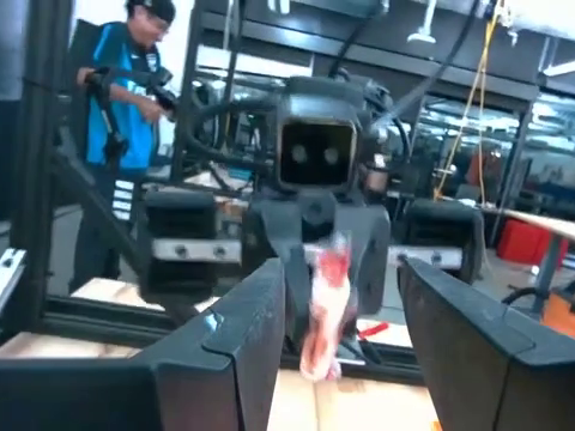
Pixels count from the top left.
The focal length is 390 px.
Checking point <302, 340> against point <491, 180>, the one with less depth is point <302, 340>.
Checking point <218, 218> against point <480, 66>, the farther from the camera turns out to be point <480, 66>.
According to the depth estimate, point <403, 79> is 3.51 metres from the camera.
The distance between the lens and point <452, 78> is 3.69 metres.
